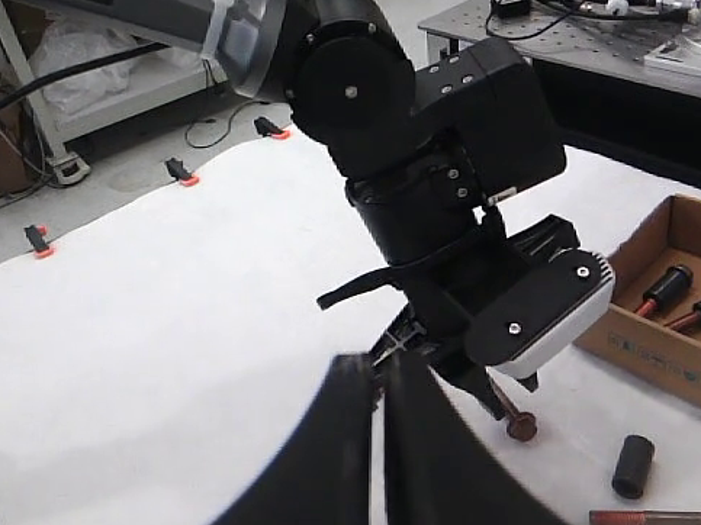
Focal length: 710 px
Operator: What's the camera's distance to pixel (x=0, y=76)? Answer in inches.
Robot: 101.7 in
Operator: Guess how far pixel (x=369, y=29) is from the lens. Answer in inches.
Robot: 12.4 in
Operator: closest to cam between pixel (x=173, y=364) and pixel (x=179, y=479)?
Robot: Pixel (x=179, y=479)
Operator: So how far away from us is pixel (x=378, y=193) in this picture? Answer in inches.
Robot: 14.2 in
